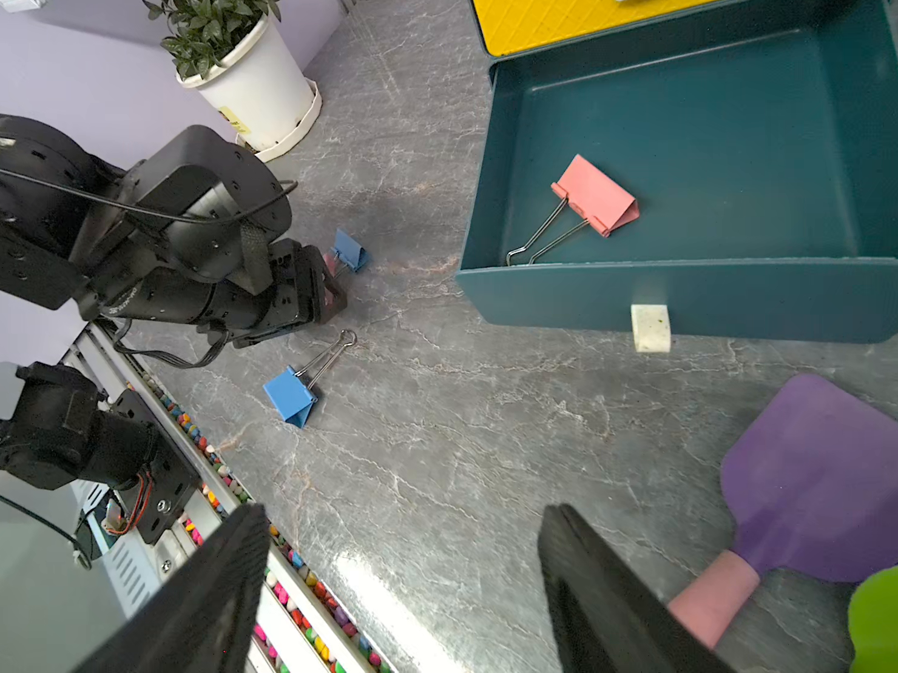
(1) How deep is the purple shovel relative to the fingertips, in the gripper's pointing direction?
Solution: 8.5 centimeters
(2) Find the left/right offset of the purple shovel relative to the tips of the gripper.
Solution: 22.3 centimeters to the right
